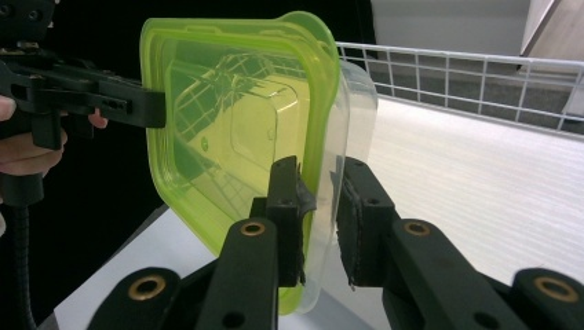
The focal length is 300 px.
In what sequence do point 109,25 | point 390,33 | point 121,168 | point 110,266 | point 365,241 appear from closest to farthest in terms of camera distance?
point 365,241 → point 110,266 → point 109,25 → point 121,168 → point 390,33

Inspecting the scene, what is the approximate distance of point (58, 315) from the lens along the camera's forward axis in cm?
49.6

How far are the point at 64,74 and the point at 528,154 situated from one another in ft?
1.025

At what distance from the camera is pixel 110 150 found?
1.044m

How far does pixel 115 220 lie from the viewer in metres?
1.155

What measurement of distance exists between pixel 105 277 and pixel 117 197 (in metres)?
0.693

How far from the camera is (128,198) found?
45.64 inches

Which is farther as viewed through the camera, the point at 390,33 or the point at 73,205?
the point at 390,33

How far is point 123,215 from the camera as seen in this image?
1169mm

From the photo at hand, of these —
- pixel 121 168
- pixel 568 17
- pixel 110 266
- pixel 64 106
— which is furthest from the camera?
pixel 568 17

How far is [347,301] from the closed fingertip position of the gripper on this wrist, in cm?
29.8

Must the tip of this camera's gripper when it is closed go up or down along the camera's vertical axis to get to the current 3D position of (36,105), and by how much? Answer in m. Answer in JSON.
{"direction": "up", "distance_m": 0.039}

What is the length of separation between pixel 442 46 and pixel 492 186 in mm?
1701

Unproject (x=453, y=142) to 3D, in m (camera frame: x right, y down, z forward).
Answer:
(0.129, -0.018, 0.237)

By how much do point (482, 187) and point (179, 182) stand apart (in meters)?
0.214

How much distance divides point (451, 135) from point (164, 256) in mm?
475

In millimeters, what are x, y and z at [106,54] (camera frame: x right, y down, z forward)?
(-589, -352, 947)

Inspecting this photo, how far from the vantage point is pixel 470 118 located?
241 millimetres

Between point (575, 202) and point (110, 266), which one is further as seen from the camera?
point (110, 266)

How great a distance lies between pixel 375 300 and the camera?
1.140ft

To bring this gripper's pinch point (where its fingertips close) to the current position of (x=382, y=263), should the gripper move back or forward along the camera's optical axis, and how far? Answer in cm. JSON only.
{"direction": "back", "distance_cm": 3.7}

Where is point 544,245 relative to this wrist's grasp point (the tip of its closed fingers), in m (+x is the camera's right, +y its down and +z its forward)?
(0.141, 0.041, 0.063)

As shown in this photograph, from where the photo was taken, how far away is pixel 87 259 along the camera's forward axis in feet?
3.741

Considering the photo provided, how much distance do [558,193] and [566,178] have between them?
0.48 inches

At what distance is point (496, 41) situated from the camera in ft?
4.746

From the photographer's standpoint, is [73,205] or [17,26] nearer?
[17,26]

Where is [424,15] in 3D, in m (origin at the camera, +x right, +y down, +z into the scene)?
(0.698, -0.781, 1.557)
